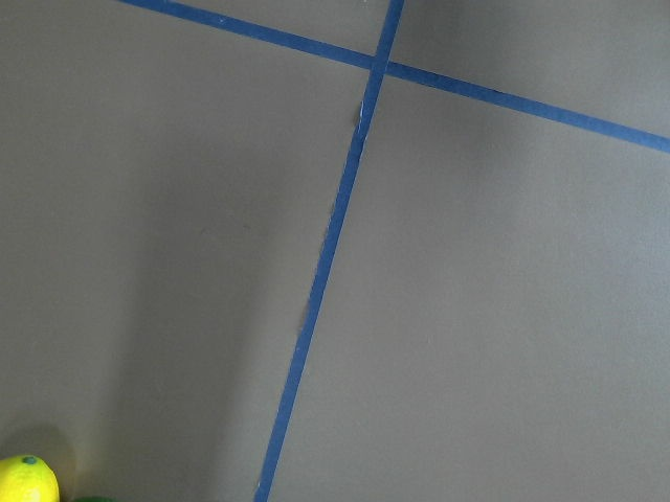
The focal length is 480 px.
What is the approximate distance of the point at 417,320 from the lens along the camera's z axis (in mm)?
362

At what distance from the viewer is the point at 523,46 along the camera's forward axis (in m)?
0.357

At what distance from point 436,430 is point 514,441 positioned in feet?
0.199

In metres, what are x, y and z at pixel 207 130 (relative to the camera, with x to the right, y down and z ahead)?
(-0.094, -0.087, 0.354)

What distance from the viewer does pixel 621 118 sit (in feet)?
1.179

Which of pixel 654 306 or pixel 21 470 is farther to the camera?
pixel 654 306

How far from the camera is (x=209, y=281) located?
358 mm

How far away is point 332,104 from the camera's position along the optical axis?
0.355m

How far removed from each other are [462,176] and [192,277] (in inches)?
8.40

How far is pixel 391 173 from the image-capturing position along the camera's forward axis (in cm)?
35.7

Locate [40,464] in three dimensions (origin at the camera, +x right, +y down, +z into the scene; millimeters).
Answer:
(-206, 150, 335)

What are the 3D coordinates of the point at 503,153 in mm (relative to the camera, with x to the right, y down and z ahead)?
(123, -71, 359)

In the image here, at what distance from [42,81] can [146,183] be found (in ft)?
0.346

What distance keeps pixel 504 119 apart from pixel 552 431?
0.238m

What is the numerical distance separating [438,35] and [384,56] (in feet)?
0.140

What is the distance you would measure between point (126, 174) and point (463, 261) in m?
0.257

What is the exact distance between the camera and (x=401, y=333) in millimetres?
362

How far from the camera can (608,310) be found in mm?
365

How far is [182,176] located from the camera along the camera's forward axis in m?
0.355
